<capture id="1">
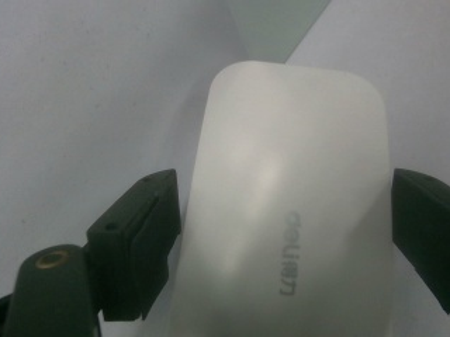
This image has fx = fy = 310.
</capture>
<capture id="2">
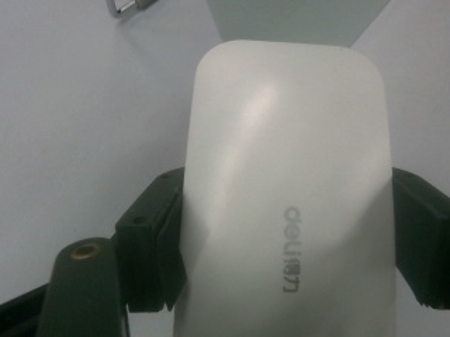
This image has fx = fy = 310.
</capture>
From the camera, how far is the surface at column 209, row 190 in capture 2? About 8.5 cm.
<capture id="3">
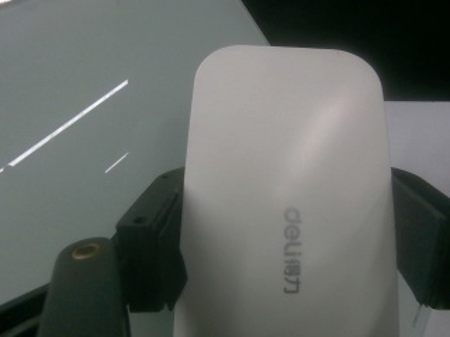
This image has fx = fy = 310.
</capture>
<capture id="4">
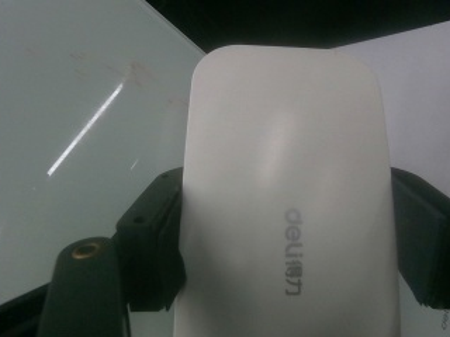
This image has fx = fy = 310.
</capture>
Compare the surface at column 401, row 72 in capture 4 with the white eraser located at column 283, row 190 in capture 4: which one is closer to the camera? It looks like the white eraser located at column 283, row 190 in capture 4 is nearer.
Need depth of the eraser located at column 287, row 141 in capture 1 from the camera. The camera is 9.0 cm from the eraser located at column 287, row 141 in capture 1.
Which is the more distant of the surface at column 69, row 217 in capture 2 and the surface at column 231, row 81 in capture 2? The surface at column 69, row 217 in capture 2, I'd say.
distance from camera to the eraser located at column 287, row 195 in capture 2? Its depth is about 8.2 cm.
